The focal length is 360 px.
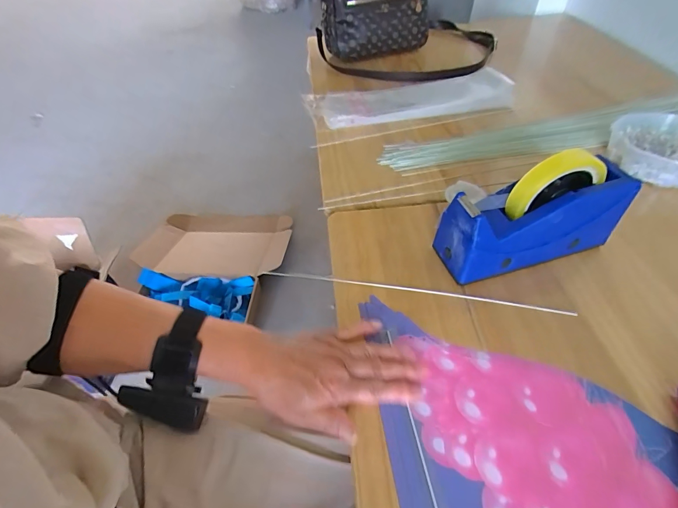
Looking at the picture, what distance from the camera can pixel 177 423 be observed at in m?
0.31

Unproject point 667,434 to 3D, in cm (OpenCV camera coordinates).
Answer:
(28.2, 15.5, 30.6)

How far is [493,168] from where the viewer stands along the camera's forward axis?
579 millimetres

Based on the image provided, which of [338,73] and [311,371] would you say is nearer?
[311,371]

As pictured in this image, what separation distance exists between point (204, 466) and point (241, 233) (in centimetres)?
99.4

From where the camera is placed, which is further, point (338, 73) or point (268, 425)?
point (338, 73)

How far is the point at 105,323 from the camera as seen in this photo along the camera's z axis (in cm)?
28.5

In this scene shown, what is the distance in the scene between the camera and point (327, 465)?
1.047ft

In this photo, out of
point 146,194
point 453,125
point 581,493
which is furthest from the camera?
point 146,194

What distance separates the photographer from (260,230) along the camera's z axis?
1.23m

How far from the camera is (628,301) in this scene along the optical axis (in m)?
0.42

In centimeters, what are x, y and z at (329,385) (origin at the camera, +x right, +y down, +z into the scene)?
(-0.8, 11.8, 32.0)

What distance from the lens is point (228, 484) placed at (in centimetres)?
29.7

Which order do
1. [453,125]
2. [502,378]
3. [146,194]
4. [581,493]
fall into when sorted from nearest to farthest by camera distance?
[581,493] < [502,378] < [453,125] < [146,194]

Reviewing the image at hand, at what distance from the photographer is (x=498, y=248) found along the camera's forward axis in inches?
14.88

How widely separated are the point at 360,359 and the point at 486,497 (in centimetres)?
14.7

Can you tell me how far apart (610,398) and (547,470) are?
0.324 feet

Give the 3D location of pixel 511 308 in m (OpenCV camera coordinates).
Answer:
(0.193, 0.061, 0.399)

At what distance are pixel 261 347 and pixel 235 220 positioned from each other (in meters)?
0.99

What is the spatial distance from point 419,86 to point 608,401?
0.64m

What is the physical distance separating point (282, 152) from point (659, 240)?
4.482 ft

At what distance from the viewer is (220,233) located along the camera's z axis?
1236 millimetres

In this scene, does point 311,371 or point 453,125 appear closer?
point 311,371
